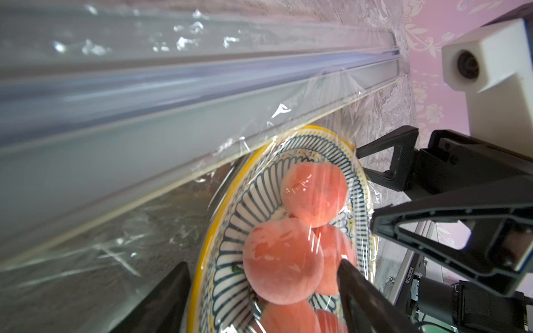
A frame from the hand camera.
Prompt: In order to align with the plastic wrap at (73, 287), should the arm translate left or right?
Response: Left

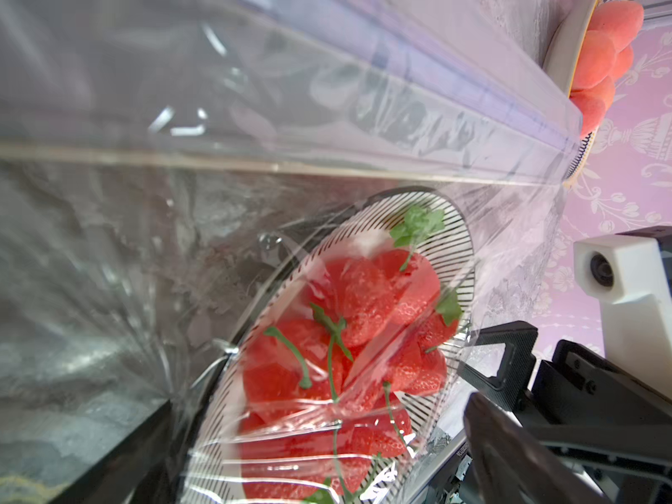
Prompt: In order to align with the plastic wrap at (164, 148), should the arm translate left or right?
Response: Left

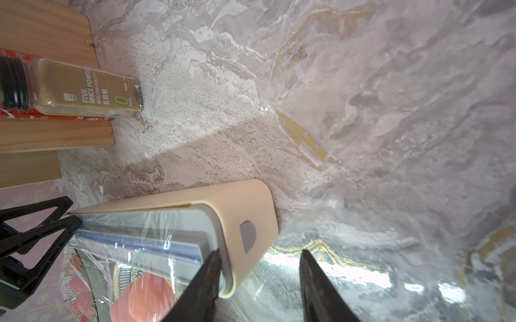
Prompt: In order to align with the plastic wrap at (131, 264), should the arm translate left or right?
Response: Left

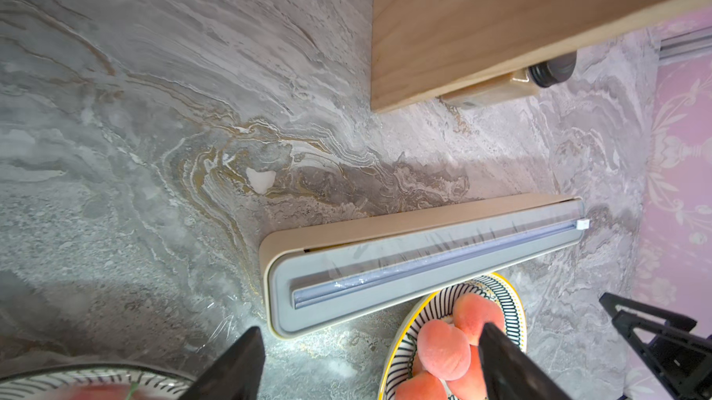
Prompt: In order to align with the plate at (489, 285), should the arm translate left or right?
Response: Right

